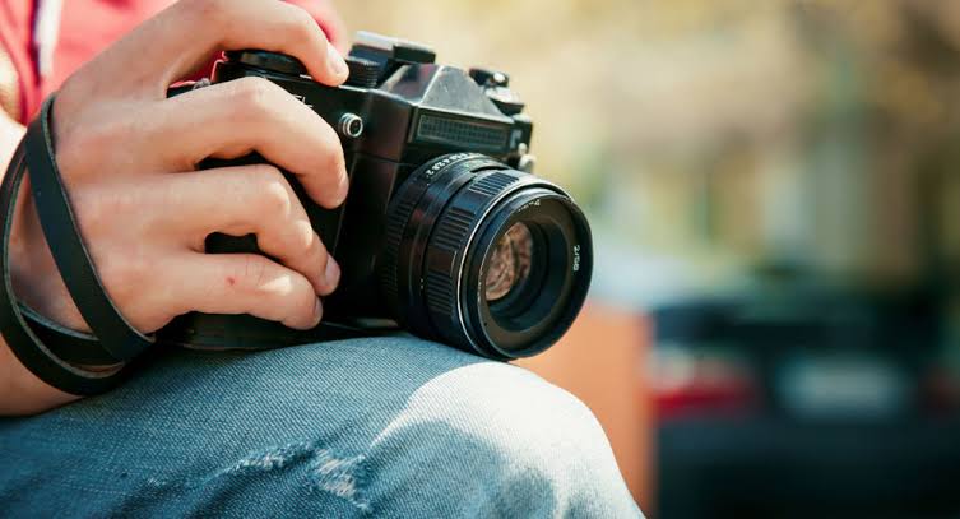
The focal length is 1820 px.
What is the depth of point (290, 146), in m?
0.57
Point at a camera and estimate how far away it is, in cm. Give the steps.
Position in the image: (422, 212)
Edges: (212, 74), (575, 311)
Apparent span = √((575 − 212)² + (311 − 74)²) = 434 px
Actual span ≈ 15.3 cm
Depth = focal length × actual span ÷ apparent span = 1820 × 15.3 ÷ 434 = 64.2 cm
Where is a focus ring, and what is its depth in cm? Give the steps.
Position in the image: (458, 249)
Edges: (436, 328), (483, 172)
Apparent span = √((483 − 436)² + (328 − 172)²) = 163 px
Actual span ≈ 5.5 cm
Depth = focal length × actual span ÷ apparent span = 1820 × 5.5 ÷ 163 = 61.4 cm
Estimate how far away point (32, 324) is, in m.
0.56
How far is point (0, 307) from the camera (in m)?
0.55
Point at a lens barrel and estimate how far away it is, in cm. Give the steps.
Position in the image: (474, 253)
Edges: (390, 209), (581, 304)
Apparent span = √((581 − 390)² + (304 − 209)²) = 213 px
Actual span ≈ 7.4 cm
Depth = focal length × actual span ÷ apparent span = 1820 × 7.4 ÷ 213 = 63.2 cm
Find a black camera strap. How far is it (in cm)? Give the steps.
Position in the image: (73, 246)
Edges: (29, 126), (121, 358)
Apparent span = √((121 − 29)² + (358 − 126)²) = 250 px
Actual span ≈ 7.6 cm
Depth = focal length × actual span ÷ apparent span = 1820 × 7.6 ÷ 250 = 55.3 cm
